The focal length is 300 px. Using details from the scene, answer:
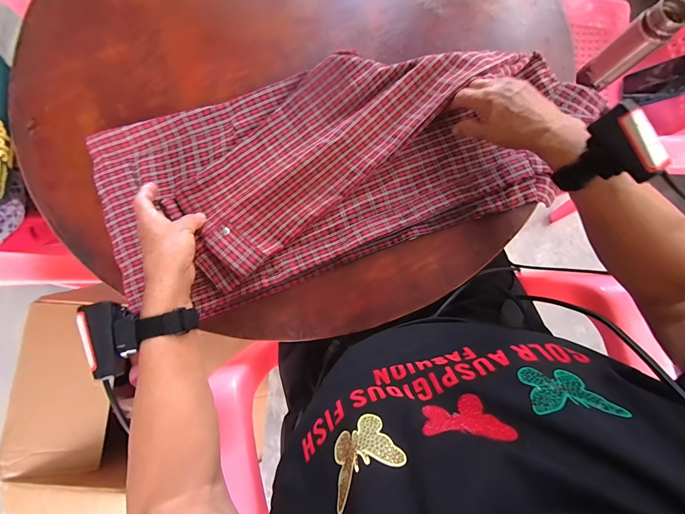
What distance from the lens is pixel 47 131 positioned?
16.67 inches

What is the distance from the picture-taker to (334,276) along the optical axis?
40.0 centimetres

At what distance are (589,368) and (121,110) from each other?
613 mm

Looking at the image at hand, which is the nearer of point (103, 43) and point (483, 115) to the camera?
point (483, 115)

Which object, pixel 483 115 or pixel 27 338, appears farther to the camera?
pixel 27 338

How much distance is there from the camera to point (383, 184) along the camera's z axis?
41.1 centimetres

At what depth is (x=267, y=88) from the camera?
0.425 meters

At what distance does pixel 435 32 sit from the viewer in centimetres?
44.6

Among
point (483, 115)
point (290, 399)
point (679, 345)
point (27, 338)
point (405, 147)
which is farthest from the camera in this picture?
point (27, 338)

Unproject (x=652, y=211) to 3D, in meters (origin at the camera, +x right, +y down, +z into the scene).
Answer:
(0.290, -0.042, 0.284)

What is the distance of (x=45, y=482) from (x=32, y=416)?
0.118m

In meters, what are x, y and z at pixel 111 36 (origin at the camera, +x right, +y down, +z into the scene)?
(-0.340, -0.325, 0.448)

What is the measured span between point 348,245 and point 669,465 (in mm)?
314

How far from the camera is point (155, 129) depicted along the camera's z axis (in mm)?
422

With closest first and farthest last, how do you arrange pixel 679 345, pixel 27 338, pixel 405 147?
pixel 679 345 < pixel 405 147 < pixel 27 338

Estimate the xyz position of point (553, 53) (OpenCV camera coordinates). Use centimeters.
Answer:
(31.2, -30.1, 44.9)

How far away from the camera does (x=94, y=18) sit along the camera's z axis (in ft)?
1.473

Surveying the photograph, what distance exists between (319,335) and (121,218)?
30.7 centimetres

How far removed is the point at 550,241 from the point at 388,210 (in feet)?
2.429

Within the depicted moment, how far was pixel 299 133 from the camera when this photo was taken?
0.420 m

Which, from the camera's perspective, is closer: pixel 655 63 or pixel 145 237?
pixel 145 237

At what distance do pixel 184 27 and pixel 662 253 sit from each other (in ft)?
2.141

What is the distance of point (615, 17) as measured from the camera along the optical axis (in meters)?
0.624
